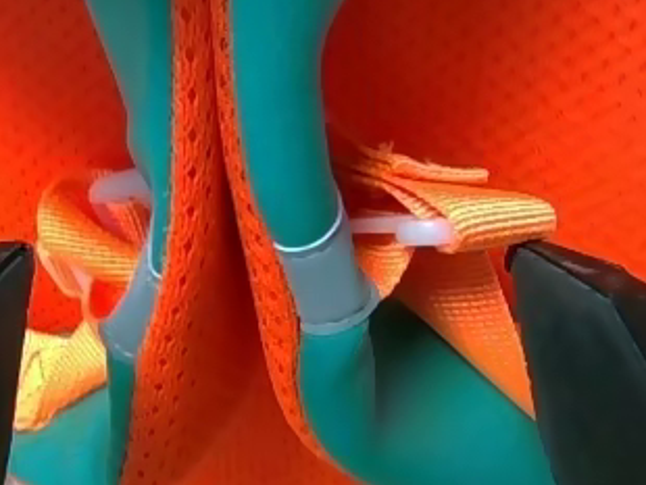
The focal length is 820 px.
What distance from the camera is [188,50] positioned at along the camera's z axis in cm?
10.4

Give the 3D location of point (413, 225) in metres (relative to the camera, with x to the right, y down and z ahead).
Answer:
(0.013, -0.002, 0.122)

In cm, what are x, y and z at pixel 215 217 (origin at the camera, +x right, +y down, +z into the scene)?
(-1.5, -0.4, 11.6)

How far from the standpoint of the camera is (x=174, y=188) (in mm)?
112

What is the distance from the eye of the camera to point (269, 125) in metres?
0.106

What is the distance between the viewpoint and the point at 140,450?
13.8cm

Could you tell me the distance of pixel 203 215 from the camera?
0.376ft

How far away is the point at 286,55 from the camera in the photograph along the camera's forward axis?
102 millimetres

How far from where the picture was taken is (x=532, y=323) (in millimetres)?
121

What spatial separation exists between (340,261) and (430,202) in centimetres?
1.6

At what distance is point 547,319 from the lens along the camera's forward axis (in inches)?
4.59

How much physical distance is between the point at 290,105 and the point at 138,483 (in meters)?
0.077

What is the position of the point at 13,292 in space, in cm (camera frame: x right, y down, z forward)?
(-4.3, 0.7, 11.1)

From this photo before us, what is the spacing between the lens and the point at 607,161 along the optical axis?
0.149m

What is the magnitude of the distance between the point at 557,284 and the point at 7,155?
4.60 inches
